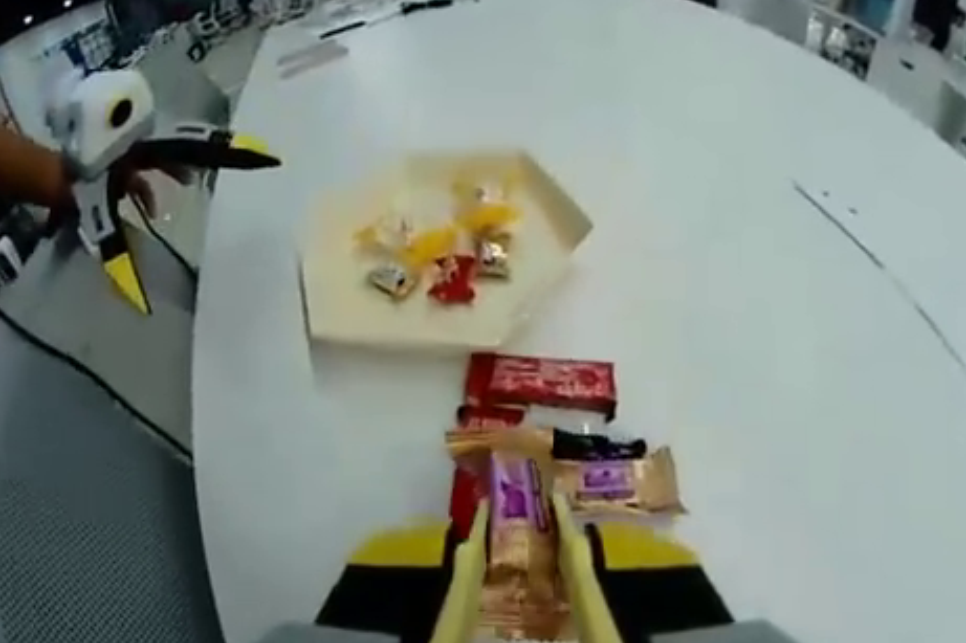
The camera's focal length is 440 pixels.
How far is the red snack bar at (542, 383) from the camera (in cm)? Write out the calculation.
Actual size ≈ 8.6 cm
Edge pixels: (466, 375), (614, 391)
Size in pixels = √((614 - 466)² + (391 - 375)²) = 149 px
Depth = focal length · actual size / size in pixels = 440 · 8.6 / 149 = 25.4 cm
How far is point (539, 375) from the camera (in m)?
0.248
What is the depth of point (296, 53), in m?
0.767
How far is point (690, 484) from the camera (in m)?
0.218
